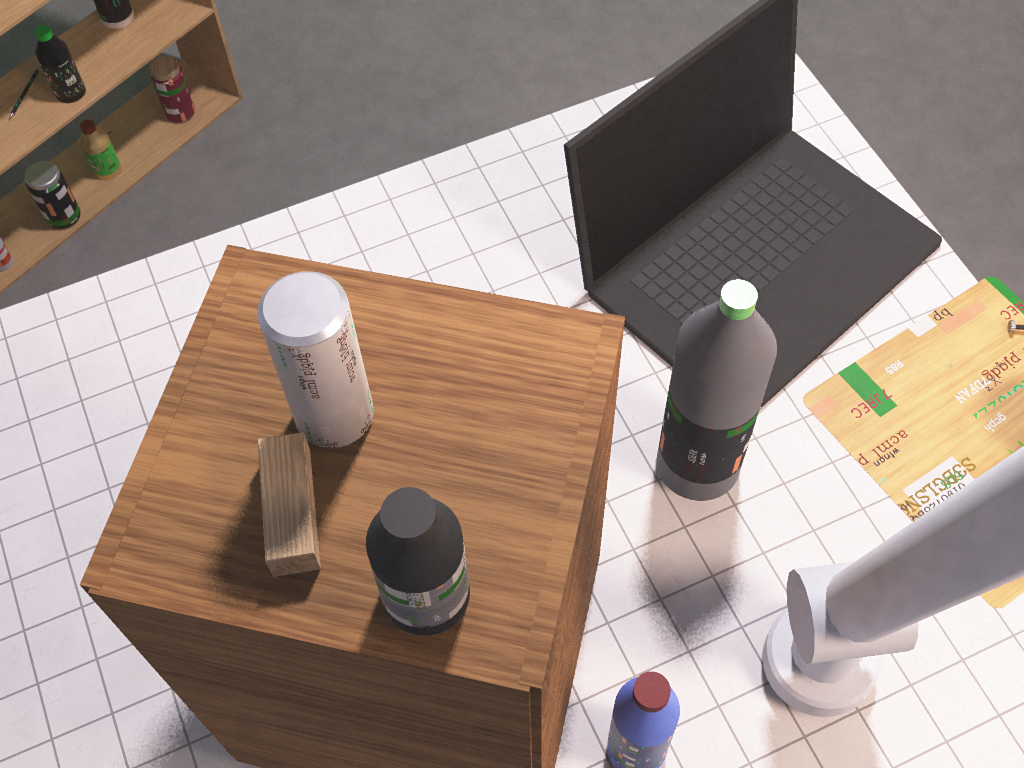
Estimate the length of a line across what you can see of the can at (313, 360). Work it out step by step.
True size ~ 5.1 cm
Endpoints: (277, 373), (358, 346)
Size in pixels = sqrt((358 - 277)**2 + (373 - 346)**2) = 85 px
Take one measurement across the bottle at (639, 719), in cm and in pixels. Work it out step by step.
True size ~ 5.4 cm
Endpoints: (612, 715), (676, 726)
Size in pixels = sqrt((676 - 612)**2 + (726 - 715)**2) = 65 px
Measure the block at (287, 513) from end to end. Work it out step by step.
True size ~ 9.0 cm
Endpoints: (281, 435), (293, 573)
Size in pixels = sqrt((293 - 281)**2 + (573 - 435)**2) = 139 px
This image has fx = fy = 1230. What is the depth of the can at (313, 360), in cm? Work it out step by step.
Depth = focal length * true size / size in pixels = 1230 * 5.1 / 85 = 73.8 cm
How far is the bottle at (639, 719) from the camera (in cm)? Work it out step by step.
Depth = focal length * true size / size in pixels = 1230 * 5.4 / 65 = 102.2 cm
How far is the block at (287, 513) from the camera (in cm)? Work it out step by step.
Depth = focal length * true size / size in pixels = 1230 * 9.0 / 139 = 79.6 cm
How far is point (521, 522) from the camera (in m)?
0.784
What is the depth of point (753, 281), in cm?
139.0
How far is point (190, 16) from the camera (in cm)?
252.9
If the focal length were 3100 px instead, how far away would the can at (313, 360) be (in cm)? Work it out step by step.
Depth = focal length * true size / size in pixels = 3100 * 5.1 / 85 = 186.0 cm
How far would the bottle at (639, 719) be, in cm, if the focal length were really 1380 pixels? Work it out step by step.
Depth = focal length * true size / size in pixels = 1380 * 5.4 / 65 = 114.6 cm
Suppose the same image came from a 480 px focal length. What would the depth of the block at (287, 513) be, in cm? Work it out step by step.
Depth = focal length * true size / size in pixels = 480 * 9.0 / 139 = 31.1 cm
